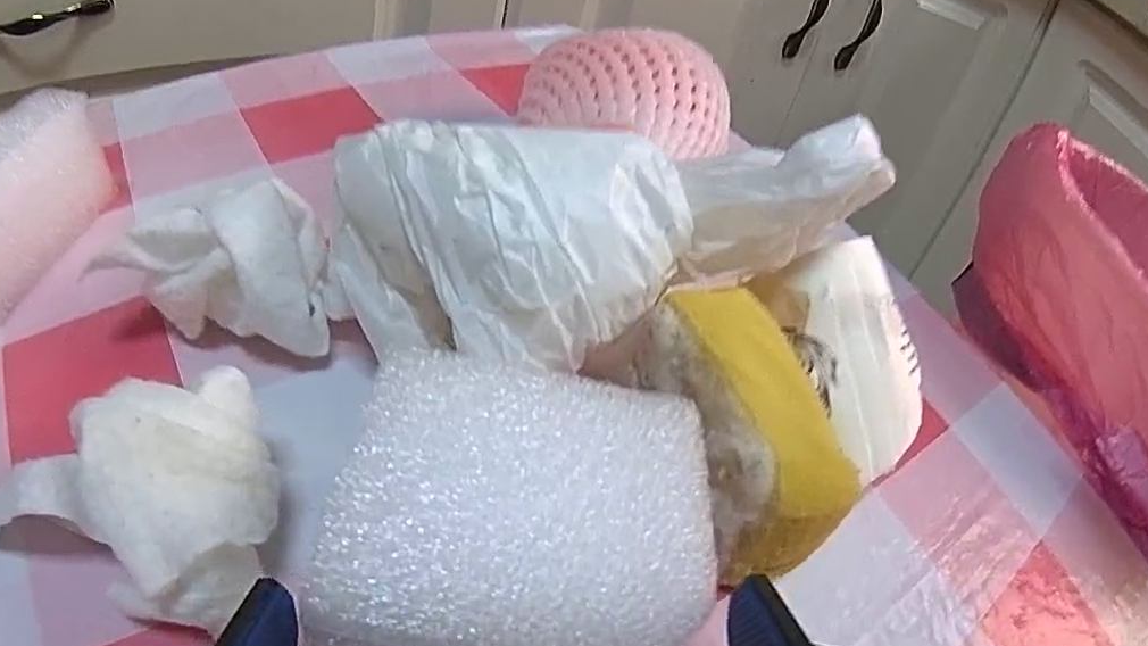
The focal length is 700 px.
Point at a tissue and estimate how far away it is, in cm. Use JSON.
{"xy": [166, 475], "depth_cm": 12.5}
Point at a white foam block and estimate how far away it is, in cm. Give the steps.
Location: (514, 547)
Edges: (324, 512), (715, 585)
Size in pixels = √((715 - 324)² + (585 - 512)²) = 398 px
Physical size ≈ 6.7 cm
Depth = focal length · physical size / size in pixels = 700 · 6.7 / 398 = 11.8 cm
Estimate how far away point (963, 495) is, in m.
0.206
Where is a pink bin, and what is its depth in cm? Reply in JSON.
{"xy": [1082, 280], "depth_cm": 22.1}
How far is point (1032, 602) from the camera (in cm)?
18.2
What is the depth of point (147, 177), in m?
0.246
